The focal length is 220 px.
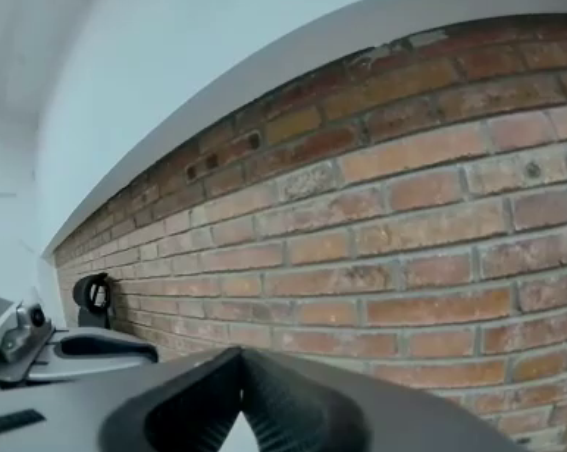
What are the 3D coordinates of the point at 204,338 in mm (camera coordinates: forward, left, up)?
(501, 196, -287)

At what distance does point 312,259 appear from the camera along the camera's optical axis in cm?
38.2

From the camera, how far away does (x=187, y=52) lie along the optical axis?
0.322 meters

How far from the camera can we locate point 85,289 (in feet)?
1.896

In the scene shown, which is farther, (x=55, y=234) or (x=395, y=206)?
(x=55, y=234)

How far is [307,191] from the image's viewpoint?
0.384 metres

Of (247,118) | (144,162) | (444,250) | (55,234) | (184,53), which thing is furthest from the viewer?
(55,234)

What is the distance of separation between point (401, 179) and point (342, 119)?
0.445ft

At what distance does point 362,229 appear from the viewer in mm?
345

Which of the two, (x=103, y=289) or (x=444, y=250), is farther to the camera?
(x=103, y=289)

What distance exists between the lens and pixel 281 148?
0.403 m

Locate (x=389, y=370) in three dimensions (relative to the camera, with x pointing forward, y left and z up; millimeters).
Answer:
(316, -185, -236)

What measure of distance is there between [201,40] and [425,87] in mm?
365

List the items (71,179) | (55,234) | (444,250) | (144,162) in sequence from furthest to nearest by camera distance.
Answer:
(55,234) → (71,179) → (144,162) → (444,250)

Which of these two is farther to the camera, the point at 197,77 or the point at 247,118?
the point at 247,118

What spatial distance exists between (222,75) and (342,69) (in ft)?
0.669

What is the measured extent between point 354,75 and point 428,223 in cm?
26.5

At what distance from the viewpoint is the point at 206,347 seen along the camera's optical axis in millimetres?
498

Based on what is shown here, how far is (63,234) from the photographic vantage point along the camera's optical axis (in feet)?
2.931

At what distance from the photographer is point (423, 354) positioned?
29.4 cm

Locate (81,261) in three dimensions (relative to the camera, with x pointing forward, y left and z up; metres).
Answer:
(0.953, 1.143, -0.189)

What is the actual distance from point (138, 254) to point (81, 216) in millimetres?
415

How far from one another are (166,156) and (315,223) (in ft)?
1.479
